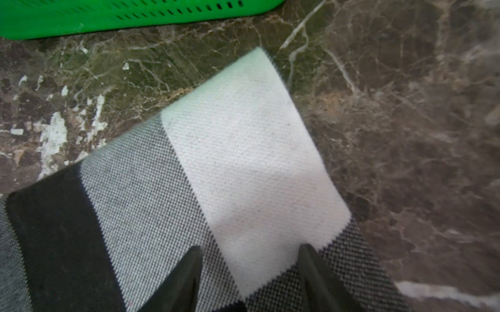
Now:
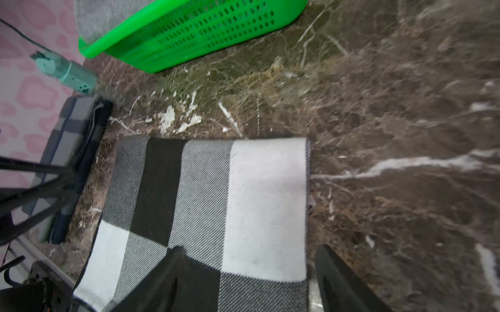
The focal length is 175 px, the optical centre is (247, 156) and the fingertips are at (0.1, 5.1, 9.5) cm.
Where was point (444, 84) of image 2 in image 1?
[489, 180]
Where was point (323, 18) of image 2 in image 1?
[322, 15]
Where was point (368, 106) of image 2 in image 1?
[381, 191]
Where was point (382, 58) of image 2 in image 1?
[407, 114]
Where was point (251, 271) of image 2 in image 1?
out of view
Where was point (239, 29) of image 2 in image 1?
[177, 2]
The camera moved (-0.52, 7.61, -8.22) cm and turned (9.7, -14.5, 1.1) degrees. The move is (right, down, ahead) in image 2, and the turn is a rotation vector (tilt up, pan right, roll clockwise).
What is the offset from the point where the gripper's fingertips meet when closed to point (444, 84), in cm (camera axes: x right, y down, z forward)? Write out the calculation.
In image 1: (489, 180)
Lens distortion: small
Without the rotation = (489, 180) rotated by (-9.7, 14.5, -1.1) degrees = (720, 229)
Shift in x = 720 - 444 = 276 px
Pixels from centre = 720 - 247 = 473 px
Depth = (focal length * move right - pixels from centre * move ahead) / shift = (175 * (-0.52) - 473 * (-8.22)) / 276 = (-91 - (-3888.06)) / 276 = 3797.06 / 276 = 13.8 cm
Right of the camera: about 15.6 cm
Down from the camera: about -5.3 cm
Offset = (right, down, depth) - fingertips = (15.6, -5.3, 13.8) - (0.1, 5.1, 9.5) = (15.5, -10.4, 4.3) cm
Between the fingers? no
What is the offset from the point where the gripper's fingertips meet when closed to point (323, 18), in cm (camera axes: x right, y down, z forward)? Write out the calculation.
In image 1: (322, 15)
Lens distortion: small
Without the rotation = (322, 15) rotated by (-9.7, 14.5, -1.1) degrees = (366, 41)
Shift in x = 366 - 323 = 43 px
Pixels from centre = 366 - 247 = 119 px
Depth = (focal length * move right - pixels from centre * move ahead) / shift = (175 * (-0.52) - 119 * (-8.22)) / 43 = (-91 - (-978.18)) / 43 = 887.18 / 43 = 20.6 cm
Right of the camera: about 8.8 cm
Down from the camera: about -15.2 cm
Offset = (right, down, depth) - fingertips = (8.8, -15.2, 20.6) - (0.1, 5.1, 9.5) = (8.7, -20.3, 11.1) cm
Between the fingers? no
